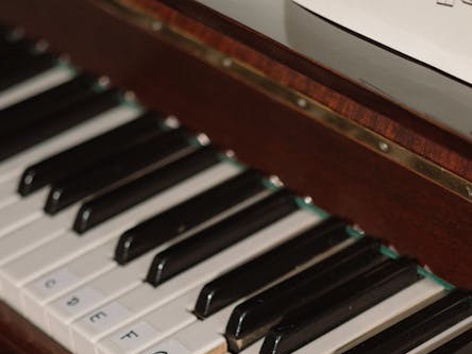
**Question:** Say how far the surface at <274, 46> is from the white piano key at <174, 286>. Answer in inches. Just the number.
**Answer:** 4.9

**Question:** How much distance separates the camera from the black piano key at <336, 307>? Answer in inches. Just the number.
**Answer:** 32.5

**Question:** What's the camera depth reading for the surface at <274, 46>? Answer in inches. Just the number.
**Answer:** 33.5

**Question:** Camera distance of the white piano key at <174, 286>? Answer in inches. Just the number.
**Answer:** 34.1

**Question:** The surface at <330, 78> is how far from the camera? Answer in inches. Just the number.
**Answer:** 32.5

